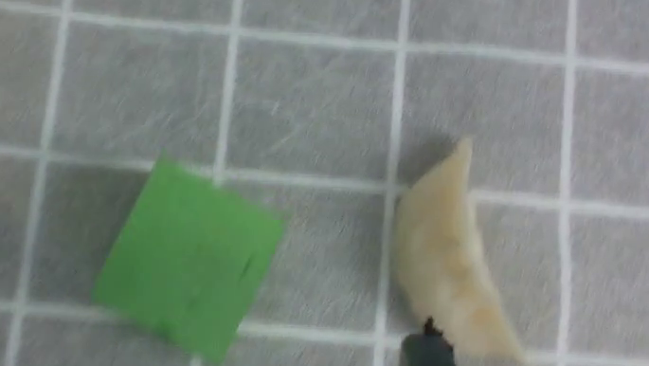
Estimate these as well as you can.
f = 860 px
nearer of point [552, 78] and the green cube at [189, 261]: green cube at [189, 261]
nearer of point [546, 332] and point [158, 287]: point [158, 287]
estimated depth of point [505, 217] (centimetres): 24.5
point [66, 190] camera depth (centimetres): 23.2
